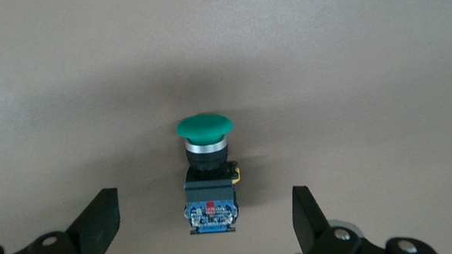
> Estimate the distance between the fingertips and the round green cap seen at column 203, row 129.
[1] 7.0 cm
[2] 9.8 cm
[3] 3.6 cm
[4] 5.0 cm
[4]
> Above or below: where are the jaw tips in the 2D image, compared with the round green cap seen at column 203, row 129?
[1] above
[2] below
[2]
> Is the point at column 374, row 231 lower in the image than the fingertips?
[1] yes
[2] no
[1]
